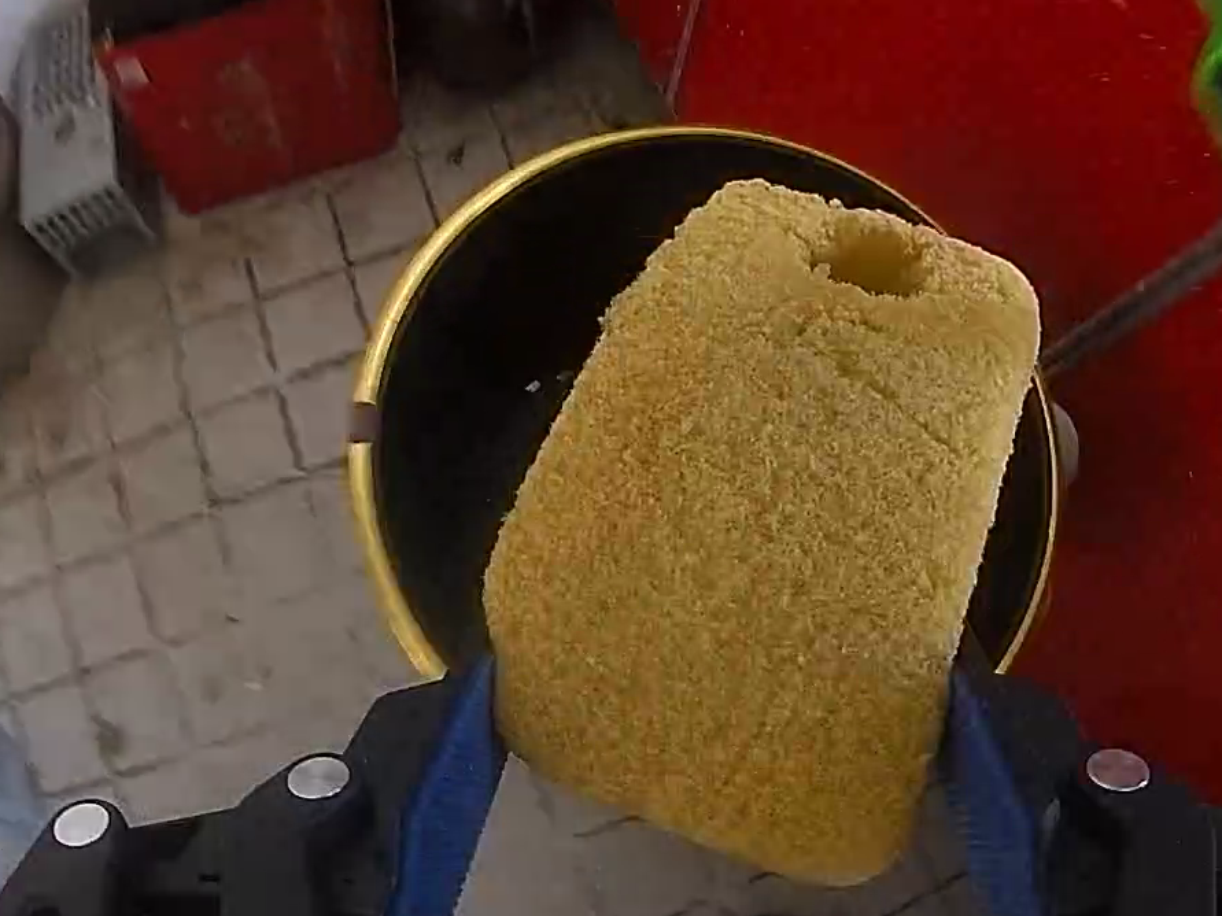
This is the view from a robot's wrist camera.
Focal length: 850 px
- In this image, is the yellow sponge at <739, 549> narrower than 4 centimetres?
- nope
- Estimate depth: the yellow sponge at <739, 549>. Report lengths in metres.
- Approximately 0.107 metres.
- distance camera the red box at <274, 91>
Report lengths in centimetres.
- Roughly 67.9 centimetres.
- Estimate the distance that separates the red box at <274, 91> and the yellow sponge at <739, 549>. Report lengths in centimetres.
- They're about 76.9 centimetres apart.
